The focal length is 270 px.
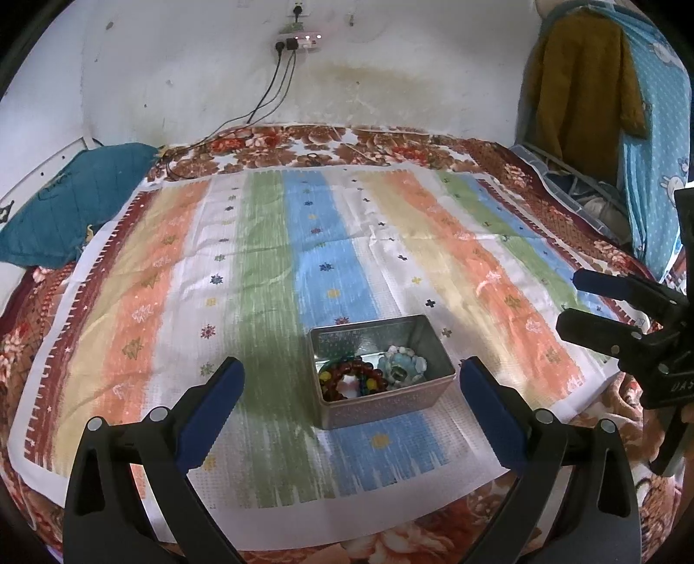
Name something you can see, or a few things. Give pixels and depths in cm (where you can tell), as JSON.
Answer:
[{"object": "striped cloth", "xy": [304, 269], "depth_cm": 44.3}, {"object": "silver metal tin", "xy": [386, 401], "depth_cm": 23.9}, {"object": "dark red bead bracelet", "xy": [354, 380]}, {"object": "pale blue bead bracelet", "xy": [401, 367]}, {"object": "floral bedspread", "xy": [391, 152], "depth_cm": 89.6}, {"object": "teal pillow", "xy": [65, 208]}]

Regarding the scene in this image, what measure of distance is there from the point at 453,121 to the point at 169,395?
136.3 cm

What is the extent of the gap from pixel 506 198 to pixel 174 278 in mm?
1062

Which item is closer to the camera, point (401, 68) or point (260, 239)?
point (260, 239)

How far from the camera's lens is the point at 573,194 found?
0.855m

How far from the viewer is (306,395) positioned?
283 mm

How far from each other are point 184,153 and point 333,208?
0.681 metres

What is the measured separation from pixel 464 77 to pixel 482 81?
4.21 inches

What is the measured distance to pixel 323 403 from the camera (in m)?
0.218

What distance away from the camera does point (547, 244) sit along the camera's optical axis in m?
0.628

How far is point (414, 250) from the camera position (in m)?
0.502

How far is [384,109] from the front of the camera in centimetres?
92.8

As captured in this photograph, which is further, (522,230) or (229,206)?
(522,230)

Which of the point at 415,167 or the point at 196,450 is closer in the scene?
the point at 196,450

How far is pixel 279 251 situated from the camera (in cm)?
47.0

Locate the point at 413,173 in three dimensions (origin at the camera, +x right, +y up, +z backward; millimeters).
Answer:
(207, 377, -819)

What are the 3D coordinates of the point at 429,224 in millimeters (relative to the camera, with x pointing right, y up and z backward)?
(179, 144, -586)

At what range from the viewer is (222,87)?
2.303 ft
